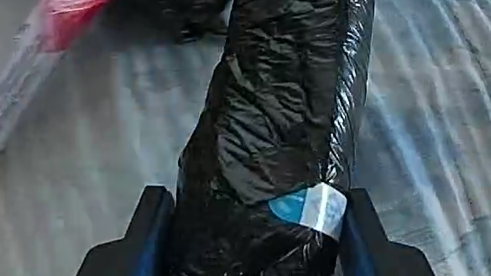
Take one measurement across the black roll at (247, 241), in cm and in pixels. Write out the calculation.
Actual size ~ 3.6 cm
Edge pixels: (170, 224), (336, 262)
Size in the image = sqrt((336 - 170)**2 + (262 - 224)**2) = 170 px
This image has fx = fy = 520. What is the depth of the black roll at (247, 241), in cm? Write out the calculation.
Depth = focal length * actual size / size in the image = 520 * 3.6 / 170 = 11.0 cm
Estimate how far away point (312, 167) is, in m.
0.110
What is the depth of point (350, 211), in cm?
10.9
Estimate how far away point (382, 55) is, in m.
0.169
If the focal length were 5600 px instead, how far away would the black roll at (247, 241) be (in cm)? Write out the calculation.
Depth = focal length * actual size / size in the image = 5600 * 3.6 / 170 = 118.6 cm
